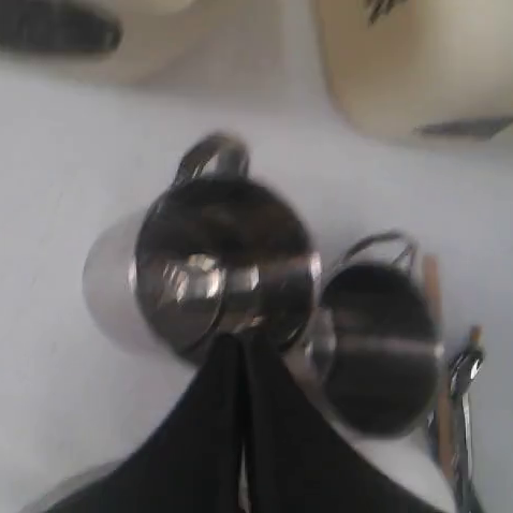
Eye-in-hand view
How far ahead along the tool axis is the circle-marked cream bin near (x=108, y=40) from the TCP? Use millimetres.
142 mm
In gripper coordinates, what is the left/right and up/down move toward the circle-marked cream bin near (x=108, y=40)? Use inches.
left: 2.2 in and up: 2.7 in
